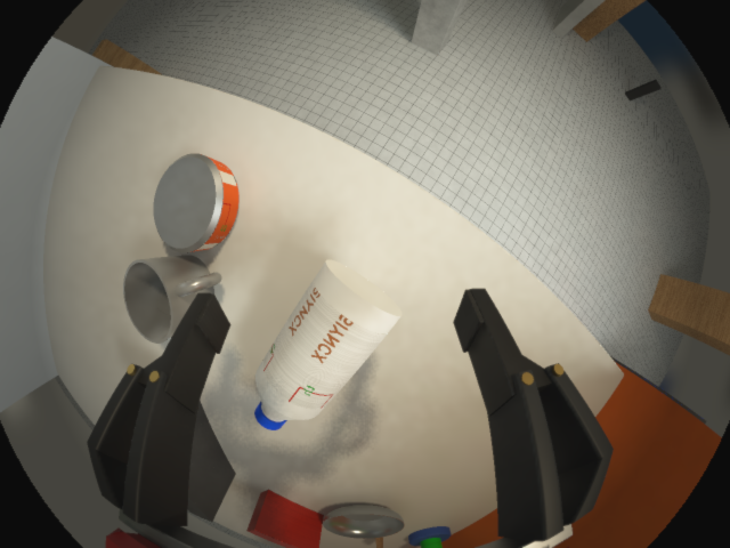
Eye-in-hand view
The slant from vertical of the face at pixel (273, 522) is 0 deg.
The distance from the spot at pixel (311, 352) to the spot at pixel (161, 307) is 17.3 centimetres.
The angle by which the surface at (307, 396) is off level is 17 deg.
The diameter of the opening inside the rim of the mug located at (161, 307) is 6.5 centimetres.
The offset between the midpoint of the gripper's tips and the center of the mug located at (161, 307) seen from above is 16.4 centimetres.
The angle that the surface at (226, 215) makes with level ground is 90 deg.
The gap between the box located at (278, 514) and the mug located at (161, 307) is 29.9 centimetres.
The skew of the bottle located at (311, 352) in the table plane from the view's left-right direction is 55 deg.
